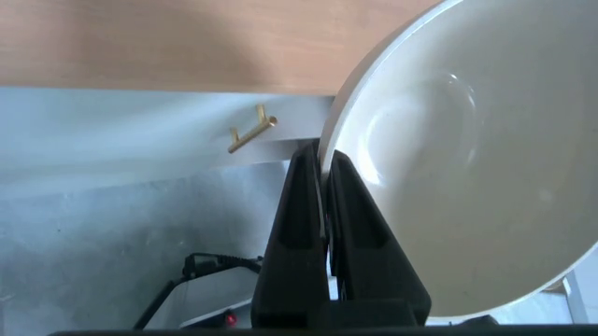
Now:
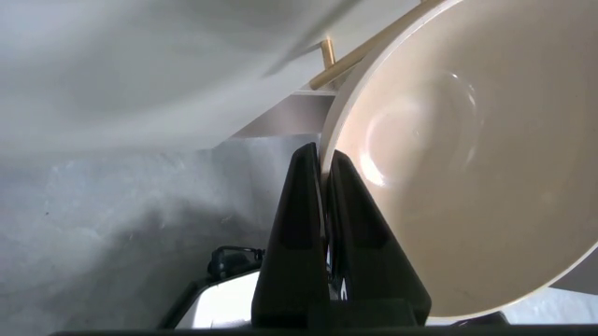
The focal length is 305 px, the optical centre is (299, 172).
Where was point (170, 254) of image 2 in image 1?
[155, 262]
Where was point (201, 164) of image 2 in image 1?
[181, 189]
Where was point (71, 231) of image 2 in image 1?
[76, 244]
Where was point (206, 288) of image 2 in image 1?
[178, 284]
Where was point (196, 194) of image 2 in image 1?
[177, 213]
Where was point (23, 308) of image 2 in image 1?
[39, 304]
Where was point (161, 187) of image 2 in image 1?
[148, 208]
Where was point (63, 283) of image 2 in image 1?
[69, 285]
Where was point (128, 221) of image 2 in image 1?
[121, 236]
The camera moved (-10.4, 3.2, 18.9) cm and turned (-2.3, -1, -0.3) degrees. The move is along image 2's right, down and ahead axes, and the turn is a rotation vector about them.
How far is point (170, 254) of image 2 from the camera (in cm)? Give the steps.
In image 1: (155, 262)
Lens distortion: small
Corrected for the turn = (155, 262) rotated by (2.3, 1, 0.3) degrees = (163, 247)
Parallax in x = 163 - 170 = -7 px, too small to triangulate
Depth by eye: about 70.9 cm
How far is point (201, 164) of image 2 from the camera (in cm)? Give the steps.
In image 1: (181, 189)
Lens distortion: small
Corrected for the turn = (181, 189) rotated by (2.3, 1, 0.3) degrees = (187, 176)
Parallax in x = 187 - 201 = -14 px
Pixels from centre = 187 - 299 = -112 px
Depth = (focal length * move right - pixels from centre * move ahead) / parallax = (305 * (-10.4) - (-112) * 18.9) / (-14) = (-3172 - (-2116.8)) / (-14) = -1055.2 / (-14) = 75.4 cm
